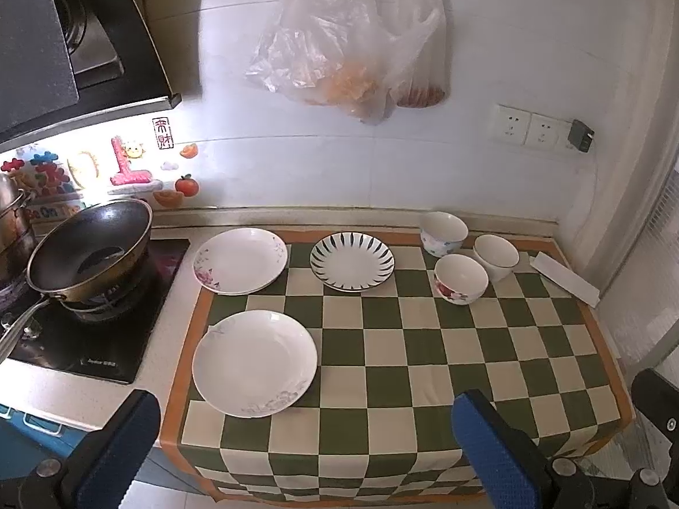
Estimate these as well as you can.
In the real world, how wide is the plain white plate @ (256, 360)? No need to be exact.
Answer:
8 in.
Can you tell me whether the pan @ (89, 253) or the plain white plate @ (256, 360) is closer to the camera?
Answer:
The plain white plate.
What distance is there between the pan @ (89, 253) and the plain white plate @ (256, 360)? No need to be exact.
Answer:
19 in.
